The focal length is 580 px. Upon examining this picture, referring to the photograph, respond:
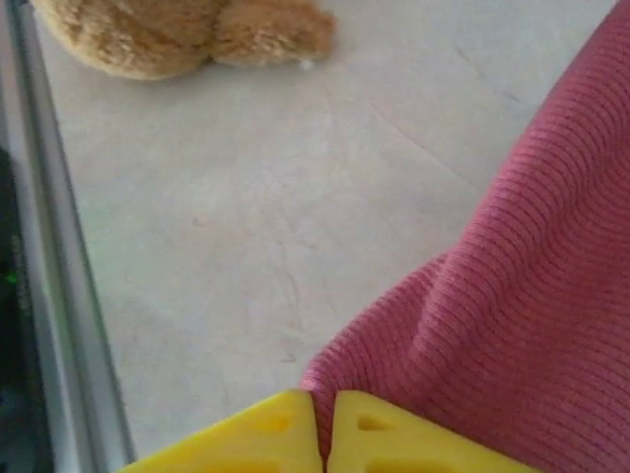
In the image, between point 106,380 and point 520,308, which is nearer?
point 520,308

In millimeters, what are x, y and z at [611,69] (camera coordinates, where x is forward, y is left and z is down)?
(118, -62, -35)

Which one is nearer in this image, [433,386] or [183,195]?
[433,386]

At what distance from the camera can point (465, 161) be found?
0.258 meters

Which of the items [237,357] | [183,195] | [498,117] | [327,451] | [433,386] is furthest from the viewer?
[183,195]

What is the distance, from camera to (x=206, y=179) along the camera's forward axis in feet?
0.948

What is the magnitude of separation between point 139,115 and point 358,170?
0.137m

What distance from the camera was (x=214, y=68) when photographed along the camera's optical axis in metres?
0.328

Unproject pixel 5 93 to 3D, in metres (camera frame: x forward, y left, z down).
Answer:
(0.364, 0.199, -0.092)

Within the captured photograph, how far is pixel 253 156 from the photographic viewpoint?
0.946 ft

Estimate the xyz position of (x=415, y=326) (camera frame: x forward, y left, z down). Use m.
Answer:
(0.106, -0.018, 0.016)

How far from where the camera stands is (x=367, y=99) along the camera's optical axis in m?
0.290

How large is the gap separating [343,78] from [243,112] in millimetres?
56

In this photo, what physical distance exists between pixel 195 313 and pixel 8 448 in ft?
0.291

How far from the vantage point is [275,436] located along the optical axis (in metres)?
0.077

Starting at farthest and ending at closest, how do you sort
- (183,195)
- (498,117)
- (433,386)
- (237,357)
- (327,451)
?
(183,195), (498,117), (237,357), (433,386), (327,451)

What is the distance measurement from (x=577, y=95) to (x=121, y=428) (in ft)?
0.675

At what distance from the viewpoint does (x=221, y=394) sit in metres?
0.232

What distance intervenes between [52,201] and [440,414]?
264 millimetres

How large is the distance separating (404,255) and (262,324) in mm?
66

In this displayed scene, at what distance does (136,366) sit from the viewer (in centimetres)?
24.7

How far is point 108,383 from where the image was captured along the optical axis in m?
0.246
